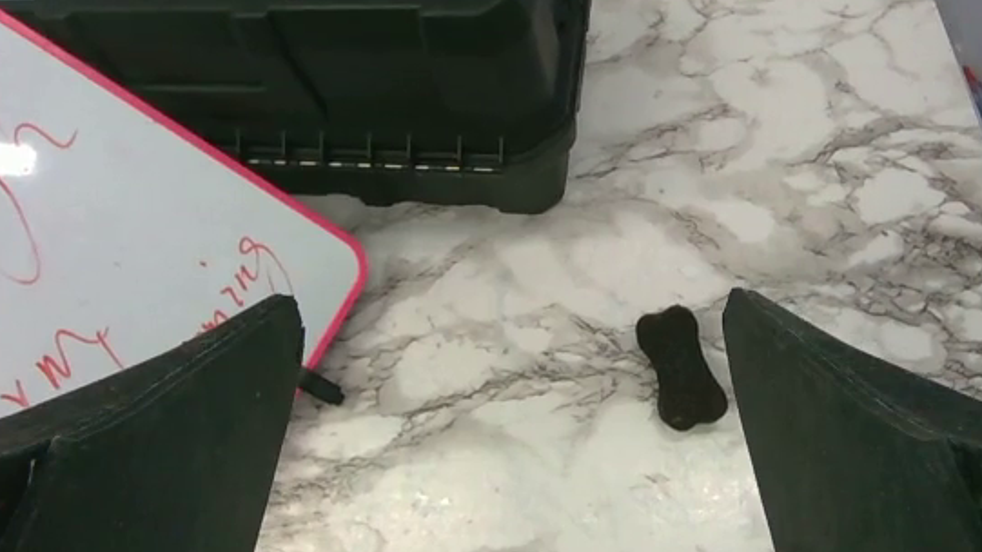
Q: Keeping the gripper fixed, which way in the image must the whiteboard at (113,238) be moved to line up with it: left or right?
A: right
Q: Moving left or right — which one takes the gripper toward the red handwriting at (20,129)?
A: left
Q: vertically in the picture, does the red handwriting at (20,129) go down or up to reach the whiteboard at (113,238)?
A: down
